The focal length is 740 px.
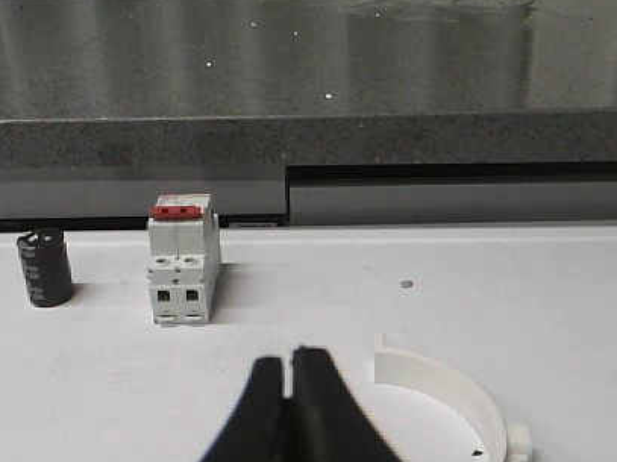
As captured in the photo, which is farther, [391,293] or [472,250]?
[472,250]

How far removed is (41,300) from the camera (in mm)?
499

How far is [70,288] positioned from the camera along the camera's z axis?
0.510 m

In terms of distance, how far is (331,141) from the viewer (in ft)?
1.829

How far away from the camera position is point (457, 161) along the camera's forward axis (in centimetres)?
56.6

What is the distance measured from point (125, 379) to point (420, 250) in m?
0.239

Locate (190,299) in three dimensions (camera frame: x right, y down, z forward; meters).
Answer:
(-0.074, 0.043, 0.468)

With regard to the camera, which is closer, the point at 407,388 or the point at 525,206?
the point at 407,388

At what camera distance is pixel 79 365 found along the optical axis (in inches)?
17.44

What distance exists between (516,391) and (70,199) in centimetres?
36.3

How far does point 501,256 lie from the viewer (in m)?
0.550

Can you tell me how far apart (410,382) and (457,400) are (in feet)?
0.094

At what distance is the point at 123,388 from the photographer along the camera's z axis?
0.424m

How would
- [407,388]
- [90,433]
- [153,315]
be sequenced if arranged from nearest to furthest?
1. [90,433]
2. [407,388]
3. [153,315]

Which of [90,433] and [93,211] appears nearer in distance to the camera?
[90,433]

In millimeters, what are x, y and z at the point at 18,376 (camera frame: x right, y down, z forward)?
(-169, 85, 435)

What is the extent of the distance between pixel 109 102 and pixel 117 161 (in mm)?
60

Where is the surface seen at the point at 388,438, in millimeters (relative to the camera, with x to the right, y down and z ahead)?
(41, 105, 385)

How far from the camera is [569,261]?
1.776 feet

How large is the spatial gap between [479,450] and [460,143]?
25.3 cm

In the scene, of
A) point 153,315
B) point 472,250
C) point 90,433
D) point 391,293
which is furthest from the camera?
point 472,250

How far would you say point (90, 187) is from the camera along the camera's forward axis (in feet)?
1.900

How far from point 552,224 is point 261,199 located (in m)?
0.230
